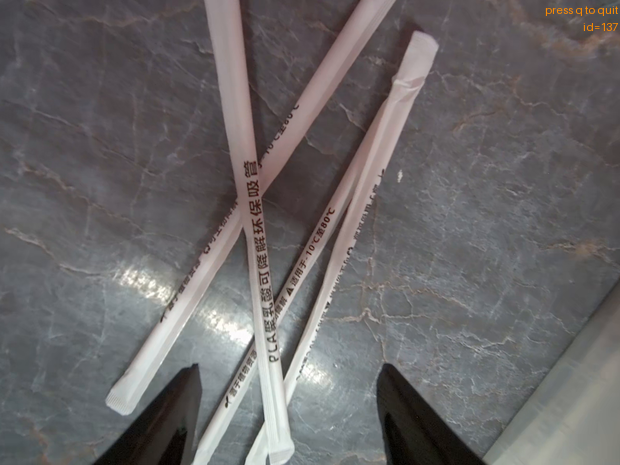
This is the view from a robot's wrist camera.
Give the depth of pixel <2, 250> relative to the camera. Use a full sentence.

The distance between the lens and pixel <2, 250> is 9.8 centimeters.

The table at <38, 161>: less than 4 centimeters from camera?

nope

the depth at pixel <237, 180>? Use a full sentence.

From the lens, pixel <237, 180> is about 11.2 centimeters away.

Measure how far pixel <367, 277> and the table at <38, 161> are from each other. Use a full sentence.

The distance separating pixel <367, 277> and the table at <38, 161> is roughly 15.8 centimeters.

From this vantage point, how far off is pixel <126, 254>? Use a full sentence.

Pixel <126, 254> has a depth from the camera of 11.2 centimeters.

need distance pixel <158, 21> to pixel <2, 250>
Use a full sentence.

Going straight from pixel <158, 21> to pixel <2, 250> covers 11.0 centimeters.

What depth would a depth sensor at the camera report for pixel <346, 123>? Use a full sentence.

The estimated depth of pixel <346, 123> from the camera is 12.5 centimeters.

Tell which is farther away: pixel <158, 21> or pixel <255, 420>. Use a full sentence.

Of pixel <158, 21> and pixel <255, 420>, the one with the larger depth is pixel <255, 420>.

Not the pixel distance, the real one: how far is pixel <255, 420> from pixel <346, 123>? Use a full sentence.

distance from pixel <255, 420> to pixel <346, 123> is roughly 15.9 centimeters

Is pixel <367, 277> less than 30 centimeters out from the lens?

yep

